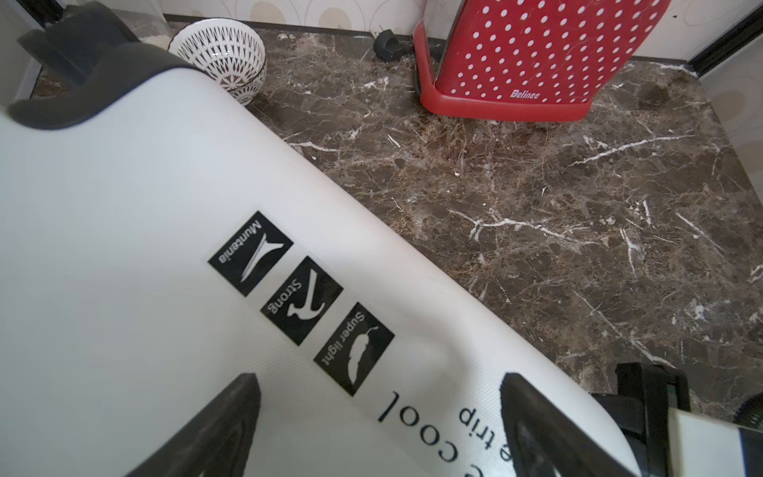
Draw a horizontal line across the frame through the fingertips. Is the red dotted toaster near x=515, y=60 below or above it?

above

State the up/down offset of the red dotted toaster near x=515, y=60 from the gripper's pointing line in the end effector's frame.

up 12.3 centimetres

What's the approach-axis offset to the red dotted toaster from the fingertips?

about 33.0 centimetres

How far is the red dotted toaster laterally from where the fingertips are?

right 17.2 centimetres

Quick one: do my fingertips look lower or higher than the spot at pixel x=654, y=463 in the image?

higher

